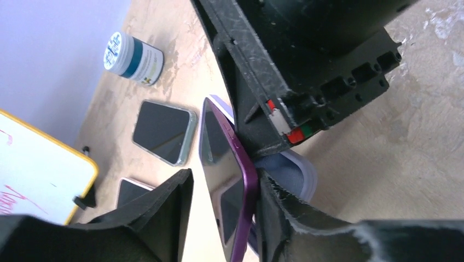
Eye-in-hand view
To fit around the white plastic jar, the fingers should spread 6.1 centimetres.
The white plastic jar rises 7.0 centimetres from the table.
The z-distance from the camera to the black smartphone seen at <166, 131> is 32.0 centimetres.
